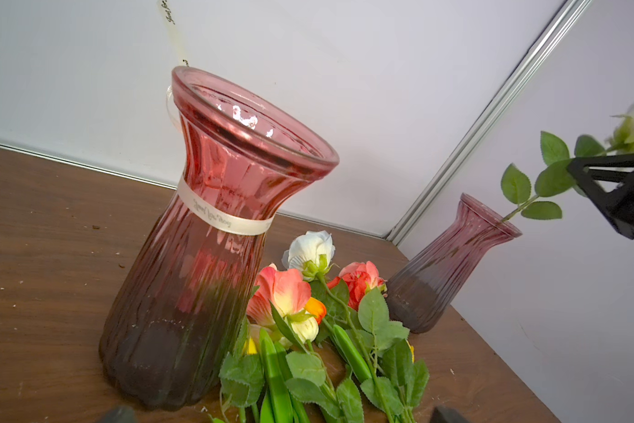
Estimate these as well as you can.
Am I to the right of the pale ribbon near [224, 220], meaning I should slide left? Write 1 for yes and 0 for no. 1
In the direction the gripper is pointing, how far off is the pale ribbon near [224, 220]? approx. 9.3 centimeters
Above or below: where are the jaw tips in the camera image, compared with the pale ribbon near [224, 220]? below
